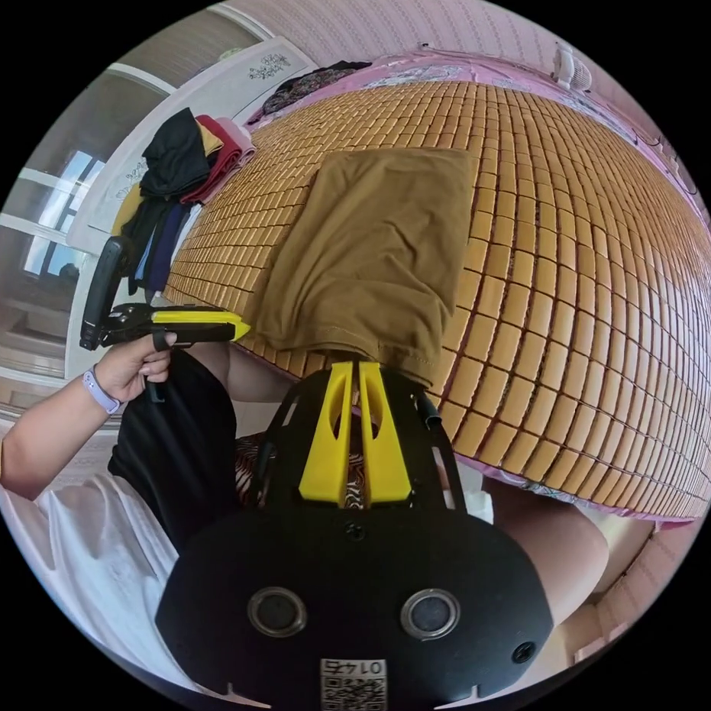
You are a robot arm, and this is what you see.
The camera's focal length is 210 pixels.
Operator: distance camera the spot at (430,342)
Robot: It's 14.1 cm away.
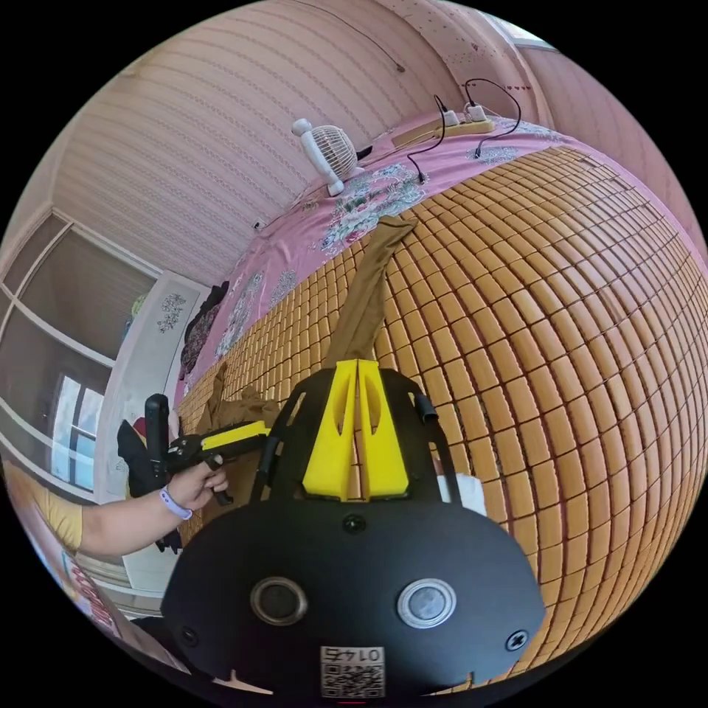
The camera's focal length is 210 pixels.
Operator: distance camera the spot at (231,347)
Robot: It's 54.5 cm away.
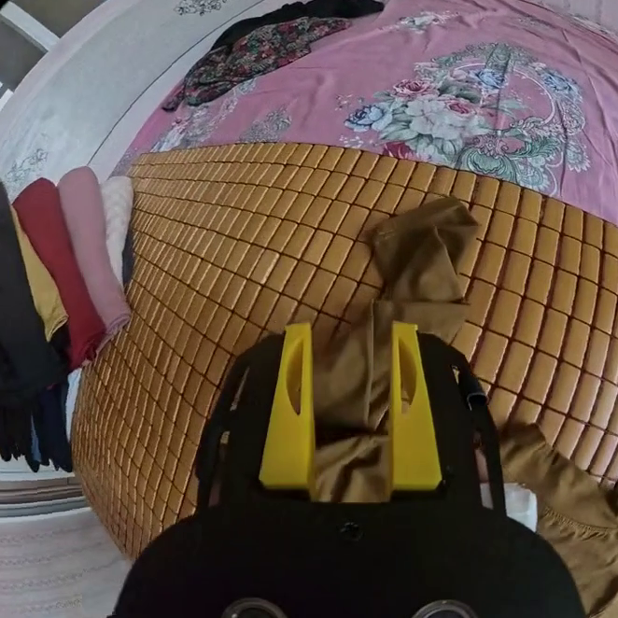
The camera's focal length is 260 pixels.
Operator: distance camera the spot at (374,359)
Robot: It's 18.7 cm away.
